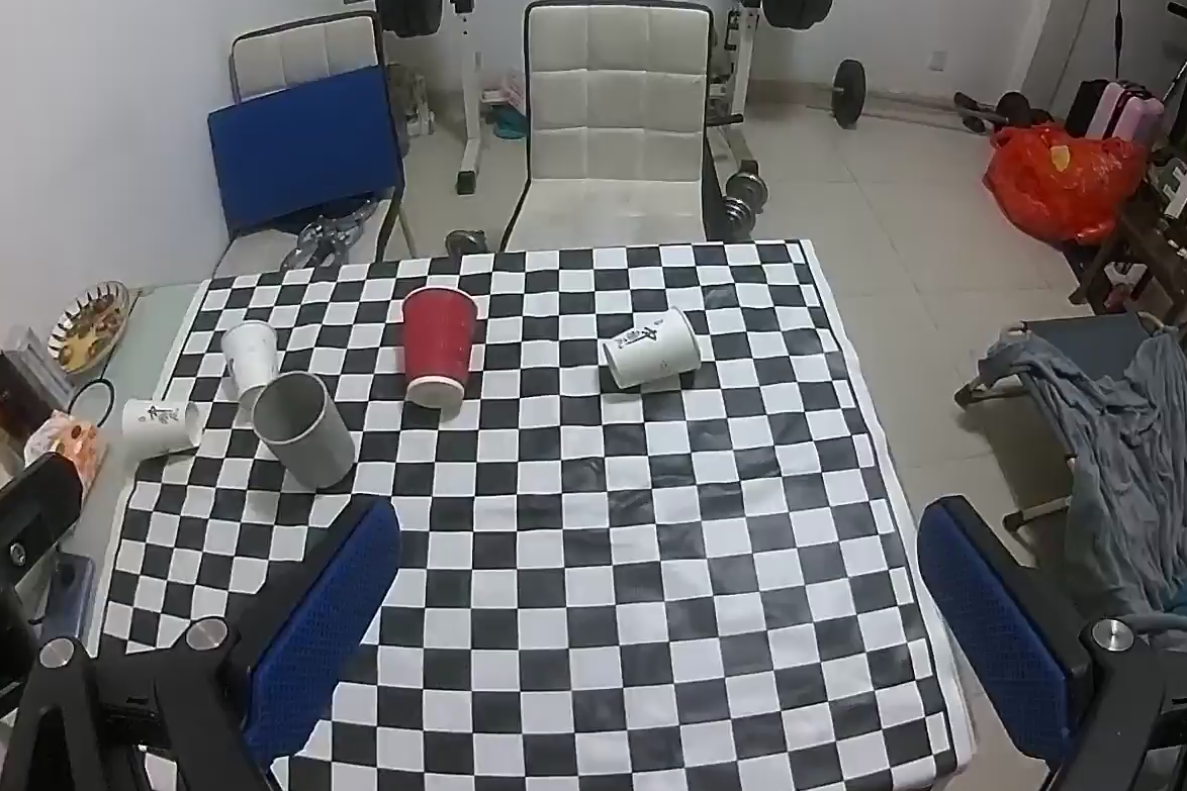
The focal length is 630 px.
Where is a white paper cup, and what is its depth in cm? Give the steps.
Pixel: (659, 350)
Edge pixels: (610, 370), (693, 334)
Size in pixels = √((693 − 610)² + (370 − 334)²) = 90 px
True size ≈ 10.1 cm
Depth = focal length × true size ÷ size in pixels = 630 × 10.1 ÷ 90 = 70.7 cm
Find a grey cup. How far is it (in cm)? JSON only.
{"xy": [277, 413], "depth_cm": 57.9}
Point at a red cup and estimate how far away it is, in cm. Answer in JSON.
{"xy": [440, 317], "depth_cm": 68.6}
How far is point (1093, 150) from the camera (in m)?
2.004
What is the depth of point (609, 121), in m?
1.432
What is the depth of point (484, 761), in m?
0.440
